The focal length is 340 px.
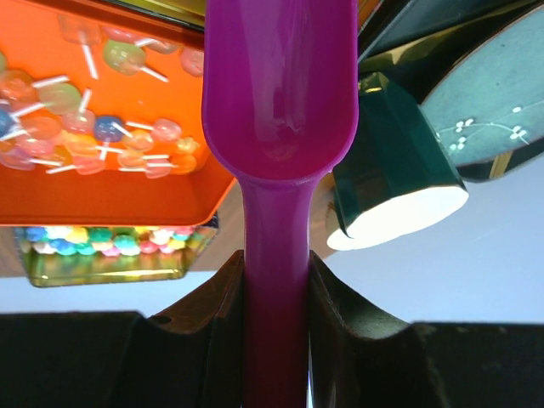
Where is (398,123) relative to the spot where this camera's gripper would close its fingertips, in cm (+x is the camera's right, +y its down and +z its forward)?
(8.2, -7.6, 7.6)

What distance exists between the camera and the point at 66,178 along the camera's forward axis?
0.268 metres

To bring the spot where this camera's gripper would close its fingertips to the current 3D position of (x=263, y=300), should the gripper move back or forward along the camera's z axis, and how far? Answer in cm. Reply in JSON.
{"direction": "back", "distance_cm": 4.4}

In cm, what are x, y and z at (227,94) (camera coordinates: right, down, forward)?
(-1.6, -3.5, 10.3)

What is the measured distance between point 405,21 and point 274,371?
231mm

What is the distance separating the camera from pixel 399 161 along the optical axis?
0.210m

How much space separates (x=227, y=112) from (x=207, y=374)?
74mm

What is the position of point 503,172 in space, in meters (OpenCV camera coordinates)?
(0.298, -0.049, 0.439)

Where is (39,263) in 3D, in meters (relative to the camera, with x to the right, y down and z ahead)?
(-0.269, 0.061, 0.371)

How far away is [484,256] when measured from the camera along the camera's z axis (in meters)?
0.461

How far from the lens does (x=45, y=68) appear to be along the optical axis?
197 mm

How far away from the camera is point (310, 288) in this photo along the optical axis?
0.100 m

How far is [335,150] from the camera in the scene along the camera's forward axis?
0.102 meters

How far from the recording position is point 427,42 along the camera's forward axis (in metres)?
0.239

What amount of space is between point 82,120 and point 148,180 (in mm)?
81

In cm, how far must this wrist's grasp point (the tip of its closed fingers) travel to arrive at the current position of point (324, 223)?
39.1

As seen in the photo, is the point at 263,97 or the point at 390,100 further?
the point at 390,100

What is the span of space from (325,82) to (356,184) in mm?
127

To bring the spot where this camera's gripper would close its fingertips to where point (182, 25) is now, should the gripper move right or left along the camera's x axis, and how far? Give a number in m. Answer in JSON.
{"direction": "left", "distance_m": 0.039}

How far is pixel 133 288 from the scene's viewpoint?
1.951ft

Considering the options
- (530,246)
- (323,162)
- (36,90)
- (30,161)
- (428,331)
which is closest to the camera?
(428,331)

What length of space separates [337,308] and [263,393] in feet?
0.155

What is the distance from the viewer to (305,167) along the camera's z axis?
10.1cm

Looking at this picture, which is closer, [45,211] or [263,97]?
[263,97]

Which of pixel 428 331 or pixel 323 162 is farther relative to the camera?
pixel 323 162

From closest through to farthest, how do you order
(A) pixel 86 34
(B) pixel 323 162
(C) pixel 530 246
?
(B) pixel 323 162, (A) pixel 86 34, (C) pixel 530 246

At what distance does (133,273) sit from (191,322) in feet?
1.336
